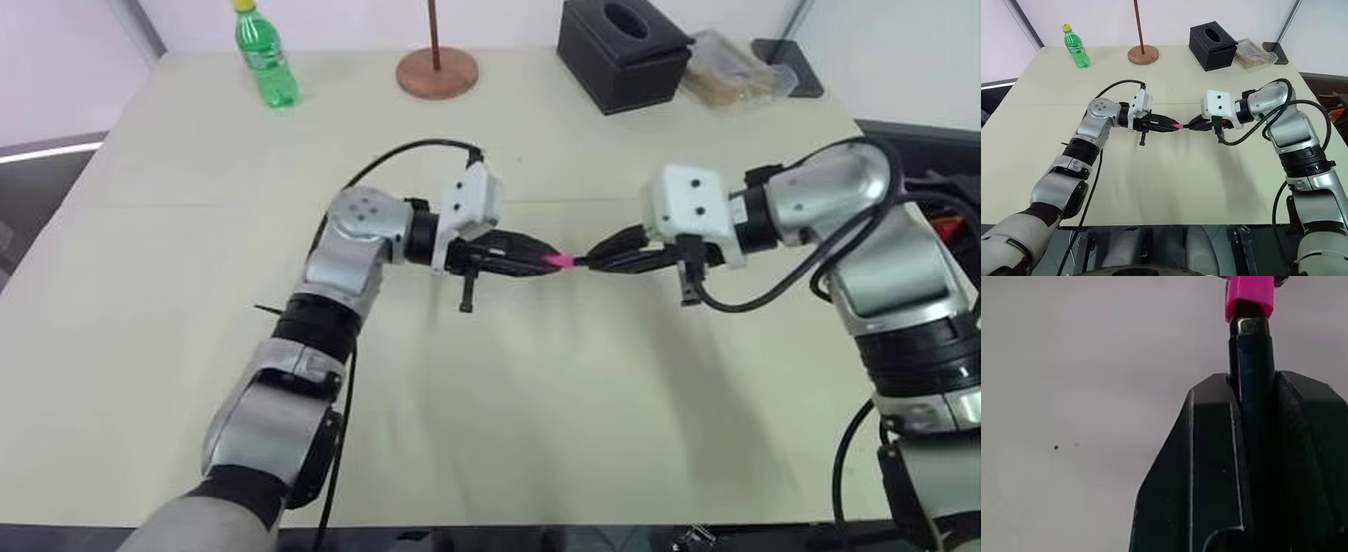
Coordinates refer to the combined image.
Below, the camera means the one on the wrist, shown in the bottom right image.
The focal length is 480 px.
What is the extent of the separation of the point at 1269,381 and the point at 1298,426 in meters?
0.019

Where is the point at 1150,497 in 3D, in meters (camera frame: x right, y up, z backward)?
(-0.002, -0.012, -0.068)

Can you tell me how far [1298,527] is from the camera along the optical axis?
0.070 metres

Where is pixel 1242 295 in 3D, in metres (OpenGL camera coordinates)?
(0.016, 0.024, -0.096)

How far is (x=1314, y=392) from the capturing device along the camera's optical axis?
0.250ft

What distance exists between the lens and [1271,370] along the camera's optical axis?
91 millimetres

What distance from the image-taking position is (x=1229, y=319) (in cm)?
10.0

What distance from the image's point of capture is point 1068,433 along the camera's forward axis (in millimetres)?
199

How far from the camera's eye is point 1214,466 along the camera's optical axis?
0.216ft

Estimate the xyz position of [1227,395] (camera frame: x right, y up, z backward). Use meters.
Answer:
(0.011, 0.003, -0.082)

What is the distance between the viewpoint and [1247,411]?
0.087 m

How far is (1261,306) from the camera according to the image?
3.81 inches

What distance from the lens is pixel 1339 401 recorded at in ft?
0.237

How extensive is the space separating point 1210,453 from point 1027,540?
138mm
